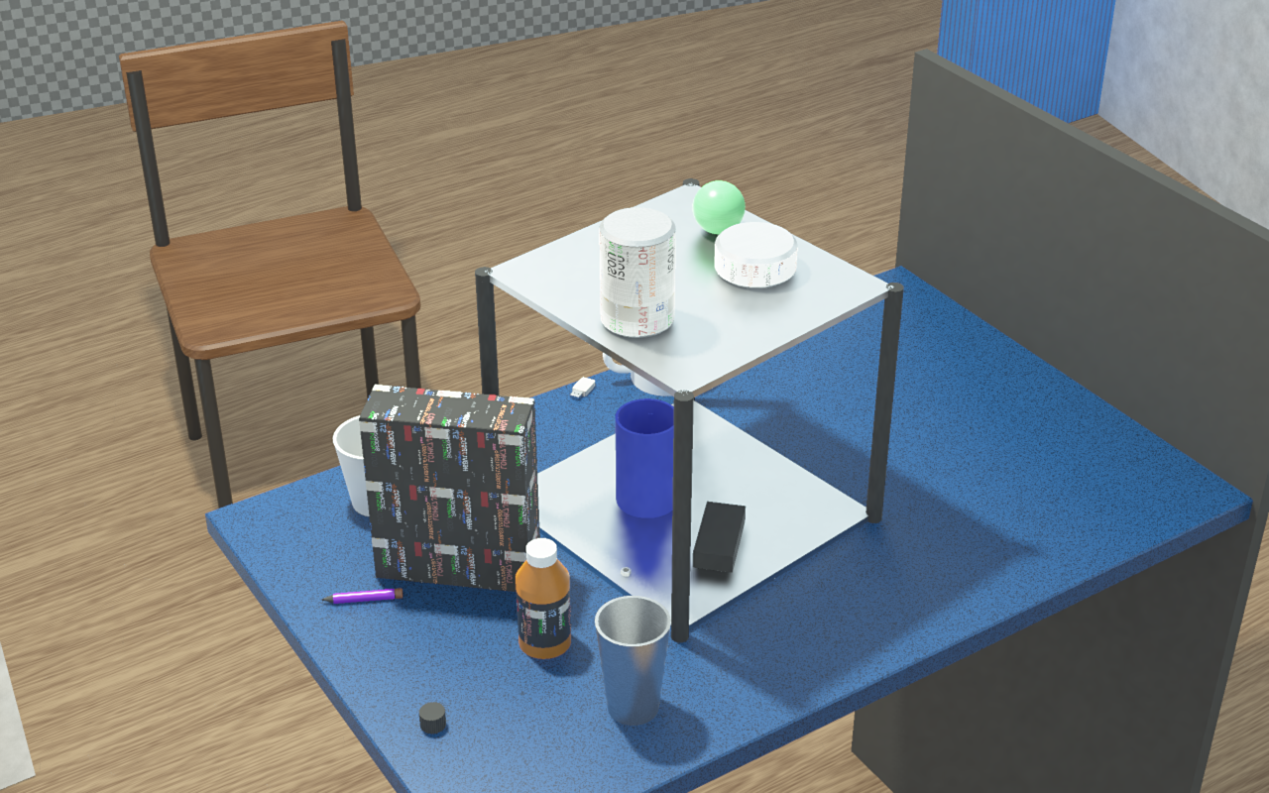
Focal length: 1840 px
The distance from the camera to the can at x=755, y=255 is 188 centimetres.
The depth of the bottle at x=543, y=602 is 183 centimetres.
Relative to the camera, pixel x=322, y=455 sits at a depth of 376 centimetres.
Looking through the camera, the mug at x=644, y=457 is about 200 centimetres away.
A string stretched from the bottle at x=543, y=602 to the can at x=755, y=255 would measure 41 centimetres.
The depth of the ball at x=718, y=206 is 194 centimetres.
